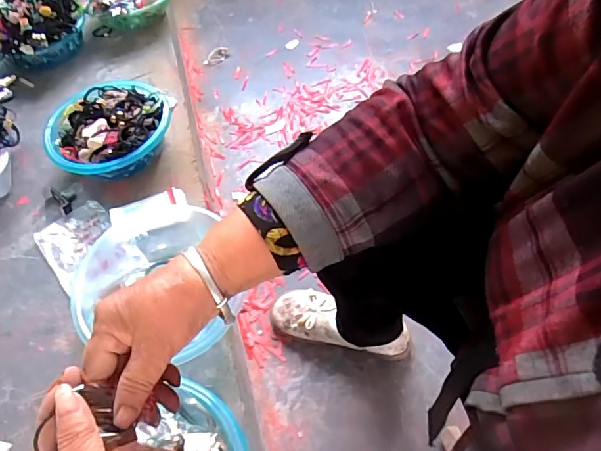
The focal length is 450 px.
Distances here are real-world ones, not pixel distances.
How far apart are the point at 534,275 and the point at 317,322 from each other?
543 mm

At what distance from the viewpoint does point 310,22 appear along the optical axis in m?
1.395

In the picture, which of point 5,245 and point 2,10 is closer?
point 5,245

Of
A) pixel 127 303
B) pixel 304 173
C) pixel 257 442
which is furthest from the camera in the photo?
pixel 257 442

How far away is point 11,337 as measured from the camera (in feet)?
2.098

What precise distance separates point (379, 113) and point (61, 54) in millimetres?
951

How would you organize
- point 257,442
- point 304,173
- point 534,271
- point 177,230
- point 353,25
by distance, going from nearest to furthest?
1. point 534,271
2. point 304,173
3. point 257,442
4. point 177,230
5. point 353,25

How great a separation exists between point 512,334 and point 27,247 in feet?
2.415

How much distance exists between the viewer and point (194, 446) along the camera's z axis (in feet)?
1.647

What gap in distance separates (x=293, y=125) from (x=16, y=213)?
653 mm

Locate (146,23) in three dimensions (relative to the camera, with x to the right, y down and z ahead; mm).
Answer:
(-388, -508, 1071)

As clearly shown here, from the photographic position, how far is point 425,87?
325 millimetres

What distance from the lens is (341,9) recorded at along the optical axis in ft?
4.728

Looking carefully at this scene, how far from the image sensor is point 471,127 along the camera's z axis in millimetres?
295

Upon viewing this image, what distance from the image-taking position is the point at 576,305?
0.729ft

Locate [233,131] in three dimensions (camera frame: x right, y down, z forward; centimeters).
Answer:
(-17.3, -24.2, 113.1)

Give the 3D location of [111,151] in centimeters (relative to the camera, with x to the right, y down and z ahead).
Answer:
(-32.2, -12.7, 73.8)

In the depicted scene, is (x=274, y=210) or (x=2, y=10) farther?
(x=2, y=10)

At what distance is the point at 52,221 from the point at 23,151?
0.736 ft

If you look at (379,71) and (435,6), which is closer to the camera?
(379,71)

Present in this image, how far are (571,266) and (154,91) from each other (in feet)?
2.559

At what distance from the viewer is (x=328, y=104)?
3.864ft

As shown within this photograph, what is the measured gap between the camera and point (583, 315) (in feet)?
0.723
